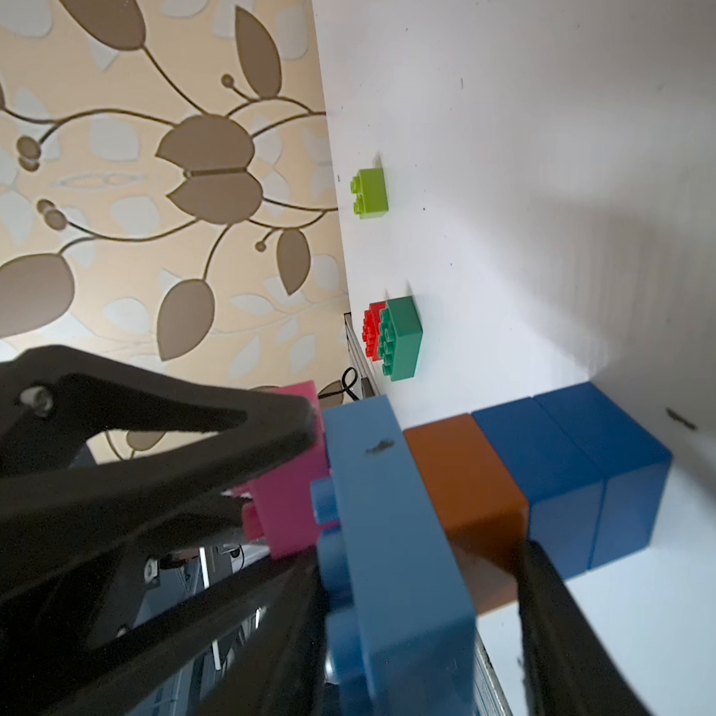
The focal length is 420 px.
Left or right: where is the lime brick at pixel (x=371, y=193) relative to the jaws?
Left
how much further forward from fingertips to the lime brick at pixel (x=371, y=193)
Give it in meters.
Around 0.269 m
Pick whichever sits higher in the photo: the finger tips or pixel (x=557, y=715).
The finger tips
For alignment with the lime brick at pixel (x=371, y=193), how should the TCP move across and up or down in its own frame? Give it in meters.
Left 0.036 m, up 0.033 m
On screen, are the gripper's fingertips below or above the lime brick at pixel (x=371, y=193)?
Below
